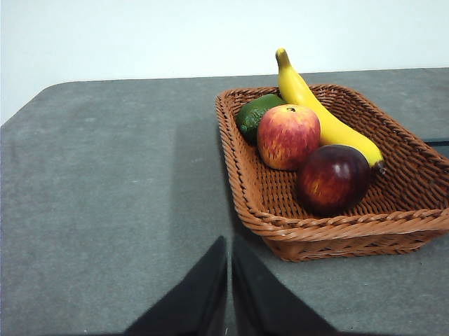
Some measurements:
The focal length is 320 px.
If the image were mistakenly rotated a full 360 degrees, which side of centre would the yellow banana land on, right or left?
right
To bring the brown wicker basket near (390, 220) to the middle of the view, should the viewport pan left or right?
right
